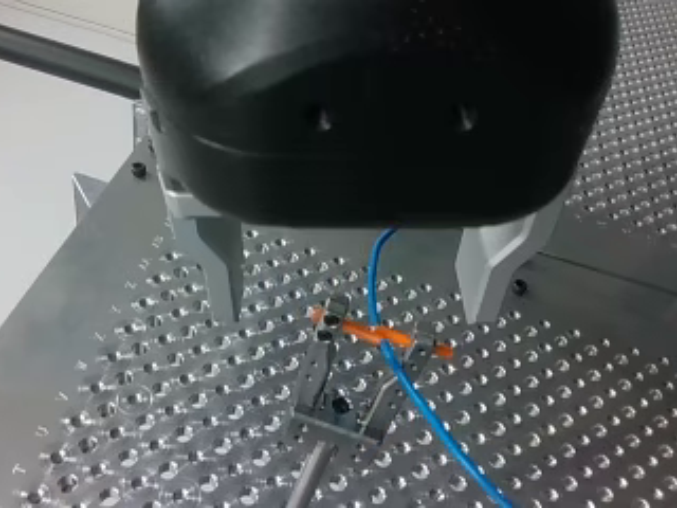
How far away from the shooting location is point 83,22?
1.78 m

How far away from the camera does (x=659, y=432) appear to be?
1.258ft

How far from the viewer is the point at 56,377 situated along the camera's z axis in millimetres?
320

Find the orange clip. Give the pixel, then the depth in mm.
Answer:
(362,331), 174 mm

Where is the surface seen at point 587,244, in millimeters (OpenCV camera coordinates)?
(186, -7, 494)

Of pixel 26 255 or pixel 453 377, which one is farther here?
pixel 26 255

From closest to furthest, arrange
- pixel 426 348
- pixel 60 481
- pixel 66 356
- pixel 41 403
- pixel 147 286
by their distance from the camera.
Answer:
pixel 426 348
pixel 60 481
pixel 41 403
pixel 66 356
pixel 147 286

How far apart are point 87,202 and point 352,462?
9.92 inches

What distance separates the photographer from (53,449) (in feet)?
0.97

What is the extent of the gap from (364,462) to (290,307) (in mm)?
104

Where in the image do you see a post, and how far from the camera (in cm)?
(307, 477), 22.9 cm

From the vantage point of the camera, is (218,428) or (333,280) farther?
(333,280)

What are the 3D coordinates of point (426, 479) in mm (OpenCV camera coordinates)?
(45, 115, 327)

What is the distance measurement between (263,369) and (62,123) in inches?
55.89

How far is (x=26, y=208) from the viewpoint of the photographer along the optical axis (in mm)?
1394

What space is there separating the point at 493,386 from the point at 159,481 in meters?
0.20

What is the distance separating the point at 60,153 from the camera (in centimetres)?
151.4

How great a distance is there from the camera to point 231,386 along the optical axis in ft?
1.11

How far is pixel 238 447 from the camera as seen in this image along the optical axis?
317 millimetres
